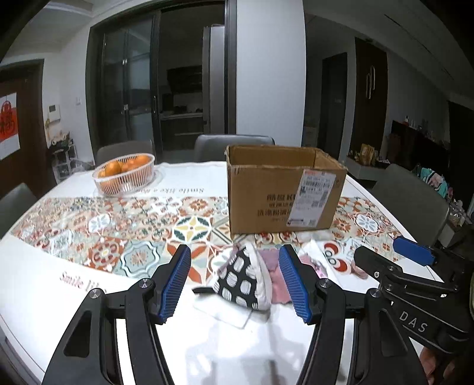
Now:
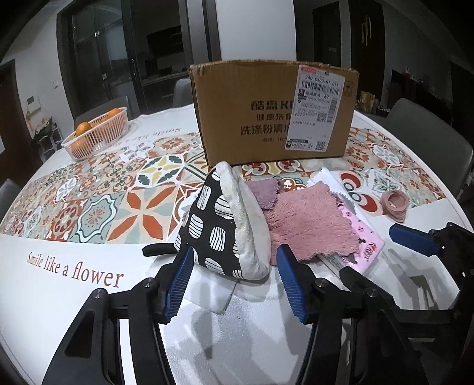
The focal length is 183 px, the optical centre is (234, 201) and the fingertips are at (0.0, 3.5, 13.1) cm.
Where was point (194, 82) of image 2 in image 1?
[231, 177]
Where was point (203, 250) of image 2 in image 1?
[236, 292]
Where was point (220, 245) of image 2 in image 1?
[247, 291]
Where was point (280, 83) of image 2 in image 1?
[288, 182]
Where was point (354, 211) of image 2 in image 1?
[326, 273]
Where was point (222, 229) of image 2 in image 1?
[249, 283]
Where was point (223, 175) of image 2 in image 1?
[251, 254]
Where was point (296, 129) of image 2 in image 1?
[295, 212]
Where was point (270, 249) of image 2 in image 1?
[272, 294]
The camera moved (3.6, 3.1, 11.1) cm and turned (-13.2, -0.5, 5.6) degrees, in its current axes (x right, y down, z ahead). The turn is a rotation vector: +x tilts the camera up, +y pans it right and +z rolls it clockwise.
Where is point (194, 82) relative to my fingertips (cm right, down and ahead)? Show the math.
Match in image 1: (231, 177)
Lens distortion: too large to triangulate
Depth ≈ 17.5 cm
Right of the camera ≈ -4.7 cm
Down from the camera ≈ -13.8 cm
Offset = (right, down, depth) - fingertips = (-4.7, -13.8, 17.5) - (0.0, 3.5, 13.1) = (-4.7, -17.3, 4.4) cm
Would closing now pinch that exact spot? no
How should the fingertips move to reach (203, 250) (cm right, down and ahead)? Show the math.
Match in image 1: (236, 292)
Lens distortion: small
With the camera's turn undone = (236, 292) rotated by (13.2, 0.5, -5.6) degrees = (244, 243)
Shift in x = 244 - 203 = 41 px
Pixels from centre = 244 - 234 = 10 px
Depth = (focal length * move right - pixels from centre * move ahead) / shift = (183 * 3.6 - 10 * 11.1) / 41 = (658.8 - 111) / 41 = 547.8 / 41 = 13.4 cm
Right of the camera ≈ -2.4 cm
Down from the camera ≈ 3.7 cm
Offset = (right, down, depth) - fingertips = (-2.4, 3.7, 13.4) - (0.0, 3.5, 13.1) = (-2.4, 0.2, 0.3) cm
Would closing now pinch that exact spot? maybe
